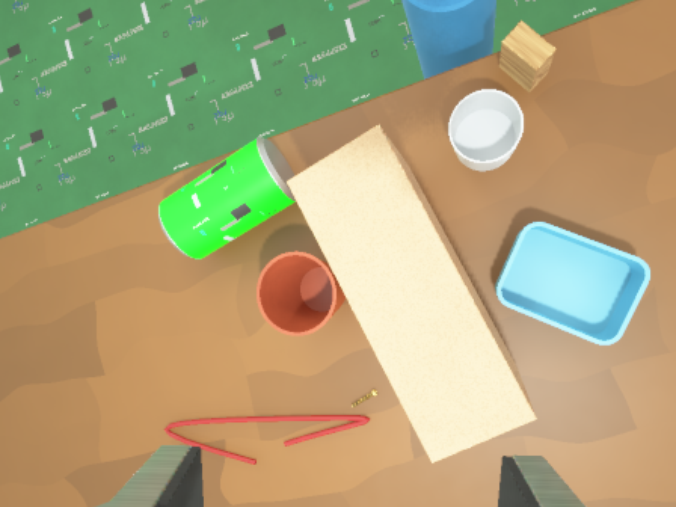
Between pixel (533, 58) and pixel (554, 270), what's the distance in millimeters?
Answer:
174
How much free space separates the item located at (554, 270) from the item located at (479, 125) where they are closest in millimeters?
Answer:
57
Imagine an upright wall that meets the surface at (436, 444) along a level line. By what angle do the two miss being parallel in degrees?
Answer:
90
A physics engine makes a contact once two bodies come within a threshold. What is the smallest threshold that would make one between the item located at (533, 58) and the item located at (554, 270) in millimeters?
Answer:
115
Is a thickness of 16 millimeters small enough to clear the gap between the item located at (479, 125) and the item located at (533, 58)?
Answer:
Yes.
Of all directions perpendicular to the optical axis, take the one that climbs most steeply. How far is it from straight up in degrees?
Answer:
75
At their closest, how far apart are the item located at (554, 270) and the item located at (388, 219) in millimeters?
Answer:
14
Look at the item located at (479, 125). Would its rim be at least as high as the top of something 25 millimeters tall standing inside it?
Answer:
Yes.
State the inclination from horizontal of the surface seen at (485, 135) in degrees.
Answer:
0
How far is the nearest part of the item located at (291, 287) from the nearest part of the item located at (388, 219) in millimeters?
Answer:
21
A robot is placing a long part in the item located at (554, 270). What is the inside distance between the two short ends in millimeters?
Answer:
95
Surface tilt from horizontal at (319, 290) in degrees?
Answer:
0
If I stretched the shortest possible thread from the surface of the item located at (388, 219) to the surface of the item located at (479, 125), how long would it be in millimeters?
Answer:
40
